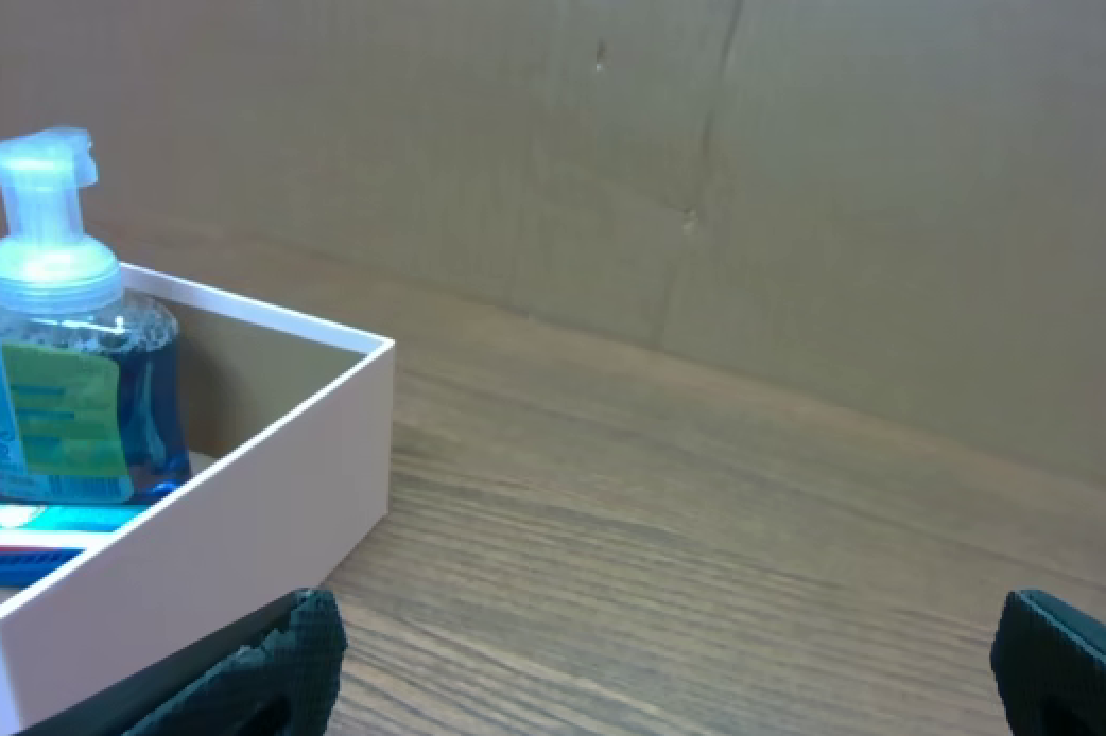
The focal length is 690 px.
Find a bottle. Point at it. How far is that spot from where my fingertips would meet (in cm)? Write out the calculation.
Where the fingertips would meet: pixel (656, 631), depth ≈ 9.5 cm
Bottle: pixel (85, 446), depth ≈ 29.4 cm
Ahead = object depth − fingertip depth = 29.4 − 9.5 = 19.9 cm
Right of the fingertips ≈ -24.7 cm
Down from the fingertips ≈ -0.6 cm
Distance = √(ahead² + right² + down²) = √(19.9² + (-24.7)² + (-0.6)²) = 31.7 cm
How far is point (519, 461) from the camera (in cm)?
44.3
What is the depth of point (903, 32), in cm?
50.1
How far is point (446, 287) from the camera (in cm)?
66.3
